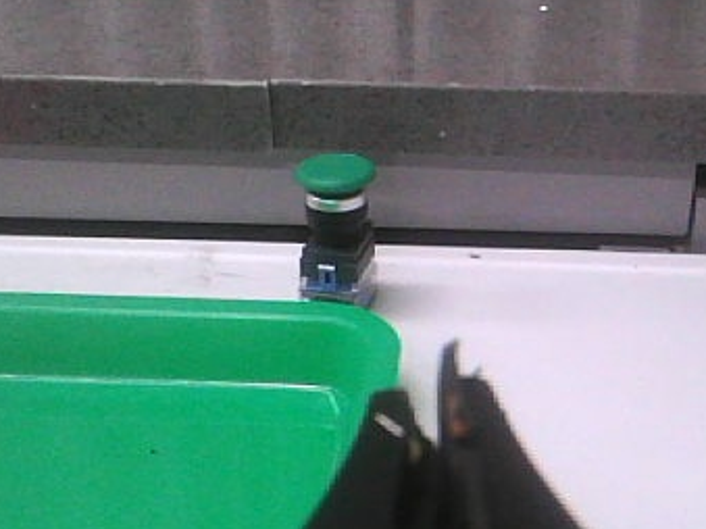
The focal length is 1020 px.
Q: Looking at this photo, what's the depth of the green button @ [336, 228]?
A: Estimated at 477 millimeters.
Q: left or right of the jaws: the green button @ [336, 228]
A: For the green button @ [336, 228], it's left.
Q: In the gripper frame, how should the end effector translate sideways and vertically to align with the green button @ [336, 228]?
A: Shift 42 millimeters left and 116 millimeters down.
